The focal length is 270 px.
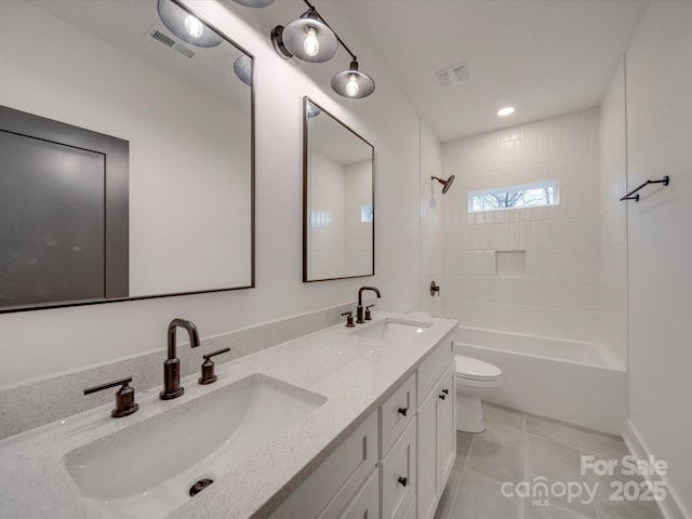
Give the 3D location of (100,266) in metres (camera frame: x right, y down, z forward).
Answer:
(-0.62, 0.02, 0.68)

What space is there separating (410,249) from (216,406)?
1968 mm

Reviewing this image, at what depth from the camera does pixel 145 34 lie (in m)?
0.77

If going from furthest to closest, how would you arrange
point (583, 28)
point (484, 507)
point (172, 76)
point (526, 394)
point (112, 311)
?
point (526, 394), point (583, 28), point (484, 507), point (172, 76), point (112, 311)

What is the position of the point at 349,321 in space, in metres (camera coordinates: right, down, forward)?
(0.02, 0.33, 1.42)

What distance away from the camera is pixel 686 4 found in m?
1.17

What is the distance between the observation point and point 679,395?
1223 mm

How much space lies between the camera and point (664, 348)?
1361 millimetres

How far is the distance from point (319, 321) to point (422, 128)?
2.33 m

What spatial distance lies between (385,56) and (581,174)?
2.17 metres

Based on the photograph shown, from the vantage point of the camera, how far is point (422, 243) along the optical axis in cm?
268

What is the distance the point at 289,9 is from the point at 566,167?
2.81 meters

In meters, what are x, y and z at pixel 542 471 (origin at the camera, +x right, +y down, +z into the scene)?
(1.17, 1.26, 1.60)

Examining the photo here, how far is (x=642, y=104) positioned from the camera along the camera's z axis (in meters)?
1.60

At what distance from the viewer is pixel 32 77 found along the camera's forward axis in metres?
0.59

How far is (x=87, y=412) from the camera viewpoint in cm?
63

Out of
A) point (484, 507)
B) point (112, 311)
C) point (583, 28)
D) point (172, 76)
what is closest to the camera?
point (112, 311)

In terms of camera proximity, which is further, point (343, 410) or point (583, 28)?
point (583, 28)

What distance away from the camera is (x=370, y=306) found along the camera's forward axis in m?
1.71

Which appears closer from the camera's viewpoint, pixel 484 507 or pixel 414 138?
pixel 484 507

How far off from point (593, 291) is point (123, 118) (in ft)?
11.5

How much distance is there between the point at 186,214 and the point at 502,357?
8.57 ft

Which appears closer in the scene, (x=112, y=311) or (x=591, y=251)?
(x=112, y=311)
